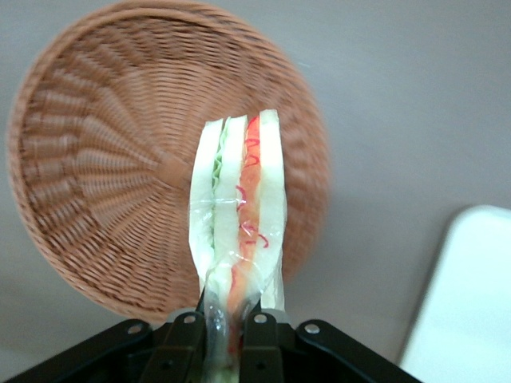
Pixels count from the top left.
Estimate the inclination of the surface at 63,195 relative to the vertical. 35 degrees
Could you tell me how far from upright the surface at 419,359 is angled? 90 degrees
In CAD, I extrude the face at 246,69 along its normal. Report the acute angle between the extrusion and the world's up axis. 66 degrees
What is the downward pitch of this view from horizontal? 79 degrees
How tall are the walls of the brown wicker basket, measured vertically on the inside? 5 centimetres
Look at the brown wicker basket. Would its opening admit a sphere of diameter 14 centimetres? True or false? true
